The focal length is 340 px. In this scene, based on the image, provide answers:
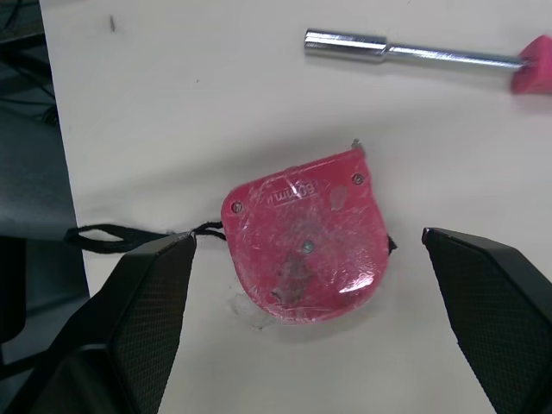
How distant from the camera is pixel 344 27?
15.9cm

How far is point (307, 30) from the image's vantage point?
15.5cm

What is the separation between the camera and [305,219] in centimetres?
12.7

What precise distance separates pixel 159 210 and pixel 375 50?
0.121 m

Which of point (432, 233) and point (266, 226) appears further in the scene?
point (266, 226)

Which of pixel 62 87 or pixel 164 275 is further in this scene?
pixel 62 87

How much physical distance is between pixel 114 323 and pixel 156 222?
99 mm

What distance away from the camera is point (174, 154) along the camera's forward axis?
0.508 ft

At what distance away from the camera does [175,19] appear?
0.162 metres

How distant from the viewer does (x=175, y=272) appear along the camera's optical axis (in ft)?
0.279

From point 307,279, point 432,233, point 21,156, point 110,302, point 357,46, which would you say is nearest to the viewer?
point 110,302

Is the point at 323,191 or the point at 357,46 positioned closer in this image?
the point at 323,191

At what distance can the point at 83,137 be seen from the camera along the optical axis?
15.8 centimetres

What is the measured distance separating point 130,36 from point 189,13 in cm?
3.0

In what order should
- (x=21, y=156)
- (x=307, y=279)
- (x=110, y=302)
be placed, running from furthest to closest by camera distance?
(x=21, y=156) > (x=307, y=279) > (x=110, y=302)

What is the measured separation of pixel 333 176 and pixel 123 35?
0.123 meters

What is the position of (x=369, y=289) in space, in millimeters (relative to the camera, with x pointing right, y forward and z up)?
(33, 122, -29)

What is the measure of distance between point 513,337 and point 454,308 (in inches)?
0.89

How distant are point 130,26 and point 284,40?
0.075 m

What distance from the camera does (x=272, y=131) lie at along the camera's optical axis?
0.508ft

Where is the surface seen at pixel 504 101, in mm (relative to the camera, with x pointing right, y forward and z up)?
(106, 155, 50)

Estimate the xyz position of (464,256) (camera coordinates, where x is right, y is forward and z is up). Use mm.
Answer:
(46, 82, -12)

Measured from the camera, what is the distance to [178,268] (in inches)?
3.48
